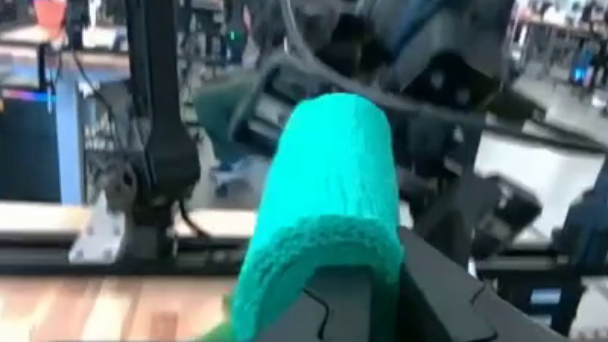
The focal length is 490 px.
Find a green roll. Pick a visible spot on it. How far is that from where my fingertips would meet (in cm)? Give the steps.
Where the fingertips would meet: at (375, 249), depth: about 11.0 cm
Green roll: at (329, 204), depth: about 8.8 cm
Ahead = object depth - fingertip depth = 8.8 - 11.0 = -2.2 cm
Right of the fingertips: about -1.0 cm
Down from the fingertips: about -1.2 cm
Distance = sqrt(ahead^2 + right^2 + down^2) = sqrt((-2.2)^2 + (-1.0)^2 + (-1.2)^2) = 2.7 cm
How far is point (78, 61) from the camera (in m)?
1.82
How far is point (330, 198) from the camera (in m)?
0.09
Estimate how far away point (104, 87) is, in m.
2.00
